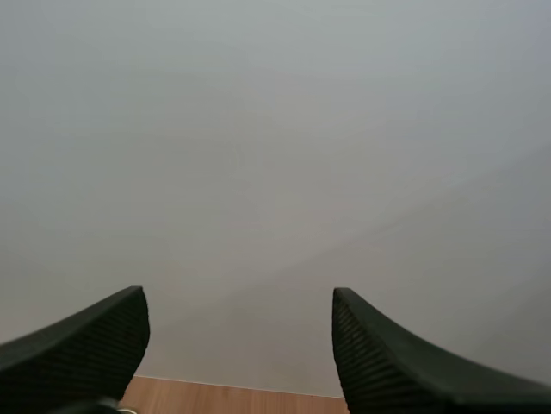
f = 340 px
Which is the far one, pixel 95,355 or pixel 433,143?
pixel 433,143
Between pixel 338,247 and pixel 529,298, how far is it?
~25.8 cm
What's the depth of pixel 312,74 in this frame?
~29.3 cm
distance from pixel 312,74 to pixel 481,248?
~27.9 cm
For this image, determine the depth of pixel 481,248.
~38.4 cm
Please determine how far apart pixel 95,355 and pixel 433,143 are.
~32.2 cm
